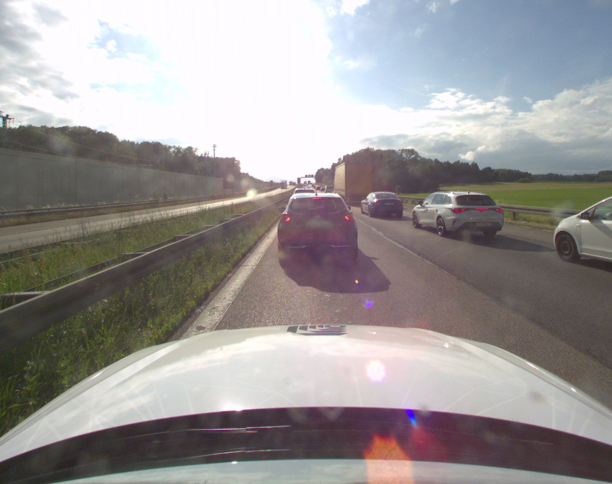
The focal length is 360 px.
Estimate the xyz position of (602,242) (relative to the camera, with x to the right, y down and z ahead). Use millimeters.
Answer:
(5413, -7, 6593)

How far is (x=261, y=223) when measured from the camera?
561 inches

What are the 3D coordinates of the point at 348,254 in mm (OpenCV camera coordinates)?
(935, 247, 8036)

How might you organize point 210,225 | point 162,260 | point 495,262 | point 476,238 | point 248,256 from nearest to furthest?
point 162,260 < point 495,262 < point 248,256 < point 210,225 < point 476,238

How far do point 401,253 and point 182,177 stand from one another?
7028 cm

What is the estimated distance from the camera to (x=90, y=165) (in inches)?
1627

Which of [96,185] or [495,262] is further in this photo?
[96,185]

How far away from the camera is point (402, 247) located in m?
9.38

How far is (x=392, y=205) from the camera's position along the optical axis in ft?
63.0

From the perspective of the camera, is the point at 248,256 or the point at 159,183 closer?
the point at 248,256

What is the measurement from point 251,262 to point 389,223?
379 inches

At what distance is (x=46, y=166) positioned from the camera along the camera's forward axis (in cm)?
3444

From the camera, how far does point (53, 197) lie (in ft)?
117

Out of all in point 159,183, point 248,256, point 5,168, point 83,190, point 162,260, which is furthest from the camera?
point 159,183

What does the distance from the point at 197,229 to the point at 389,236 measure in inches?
240

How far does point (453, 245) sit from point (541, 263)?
2.45m

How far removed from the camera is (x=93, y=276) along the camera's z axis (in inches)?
171

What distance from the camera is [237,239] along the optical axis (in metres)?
10.0

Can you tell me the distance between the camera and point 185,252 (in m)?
6.40

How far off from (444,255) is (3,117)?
69.6 meters

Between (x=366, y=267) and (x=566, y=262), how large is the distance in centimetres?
411

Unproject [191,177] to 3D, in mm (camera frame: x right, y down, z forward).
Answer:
(-24860, -13885, 78023)

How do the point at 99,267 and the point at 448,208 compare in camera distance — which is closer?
the point at 99,267
